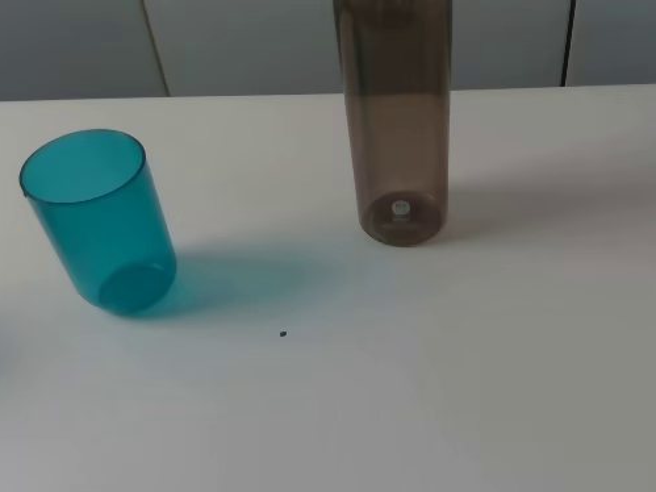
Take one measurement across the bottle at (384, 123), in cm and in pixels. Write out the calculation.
True size ≈ 5.8 cm
Endpoints: (347, 123), (448, 123)
Size in the image = 448 - 347 = 101 px
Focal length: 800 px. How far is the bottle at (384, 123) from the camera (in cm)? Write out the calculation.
Depth = focal length · true size / size in the image = 800 · 5.8 / 101 = 45.9 cm
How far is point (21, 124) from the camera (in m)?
0.623
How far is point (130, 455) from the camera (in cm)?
42.1
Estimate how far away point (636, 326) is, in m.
0.475
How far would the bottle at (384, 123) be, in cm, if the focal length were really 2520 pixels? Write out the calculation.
Depth = focal length · true size / size in the image = 2520 · 5.8 / 101 = 144.7 cm
